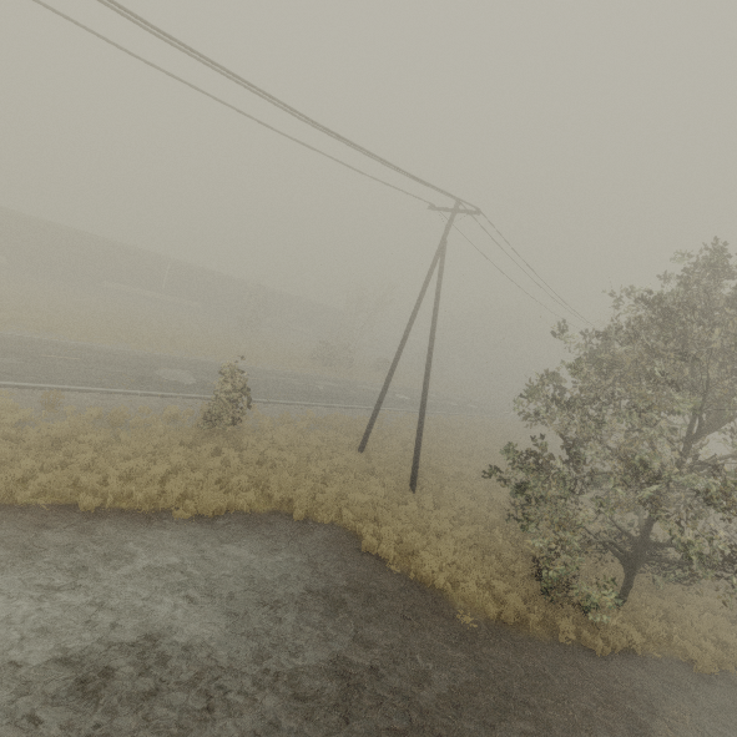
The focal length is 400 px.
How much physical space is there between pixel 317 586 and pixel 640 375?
34.3ft

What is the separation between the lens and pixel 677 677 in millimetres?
11377

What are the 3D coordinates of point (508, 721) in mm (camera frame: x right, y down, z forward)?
(2793, 7095, 8284)

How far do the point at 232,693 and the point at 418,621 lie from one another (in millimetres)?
4805

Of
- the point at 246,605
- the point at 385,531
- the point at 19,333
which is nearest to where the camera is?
the point at 246,605

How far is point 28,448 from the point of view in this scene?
11324 millimetres

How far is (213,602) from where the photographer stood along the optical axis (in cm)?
870

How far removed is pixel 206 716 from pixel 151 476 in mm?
6487

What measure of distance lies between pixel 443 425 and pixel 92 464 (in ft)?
73.0

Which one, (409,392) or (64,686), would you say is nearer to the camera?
(64,686)

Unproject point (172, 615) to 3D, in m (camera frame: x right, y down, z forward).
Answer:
(-3.96, 4.98, 8.08)

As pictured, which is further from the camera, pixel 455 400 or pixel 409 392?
pixel 455 400

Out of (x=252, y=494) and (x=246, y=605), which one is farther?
(x=252, y=494)

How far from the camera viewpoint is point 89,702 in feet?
20.3

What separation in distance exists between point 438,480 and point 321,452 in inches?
222

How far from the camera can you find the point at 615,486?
10542 millimetres

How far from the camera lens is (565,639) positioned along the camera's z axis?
11.4 meters

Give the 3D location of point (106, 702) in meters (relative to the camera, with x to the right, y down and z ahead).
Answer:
(-4.09, 5.21, 6.26)

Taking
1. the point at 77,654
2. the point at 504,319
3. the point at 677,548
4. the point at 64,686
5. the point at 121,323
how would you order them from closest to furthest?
1. the point at 64,686
2. the point at 77,654
3. the point at 677,548
4. the point at 121,323
5. the point at 504,319

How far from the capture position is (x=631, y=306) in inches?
496
